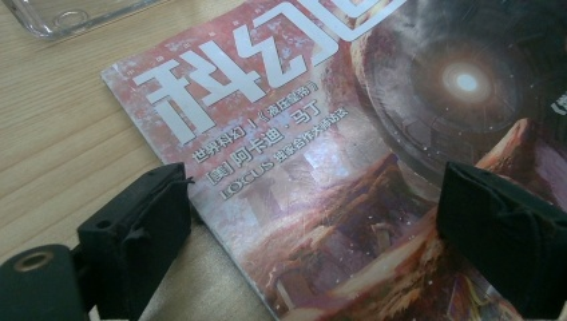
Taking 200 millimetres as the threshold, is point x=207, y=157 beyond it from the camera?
No
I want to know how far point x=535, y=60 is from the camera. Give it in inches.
Roughly 5.3 inches
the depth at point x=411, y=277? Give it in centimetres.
Roughly 9.0 centimetres
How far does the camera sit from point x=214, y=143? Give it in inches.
Roughly 4.3 inches
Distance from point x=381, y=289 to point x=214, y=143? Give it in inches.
Roughly 2.9 inches
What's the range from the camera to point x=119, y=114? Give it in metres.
Roughly 0.121 metres
